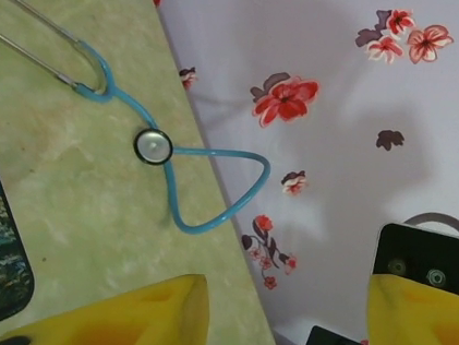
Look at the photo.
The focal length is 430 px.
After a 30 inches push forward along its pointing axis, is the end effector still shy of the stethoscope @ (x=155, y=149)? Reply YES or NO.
NO.
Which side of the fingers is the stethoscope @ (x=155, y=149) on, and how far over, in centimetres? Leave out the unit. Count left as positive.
15.6
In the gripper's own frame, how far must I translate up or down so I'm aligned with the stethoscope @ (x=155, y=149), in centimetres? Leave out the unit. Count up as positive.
-18.5
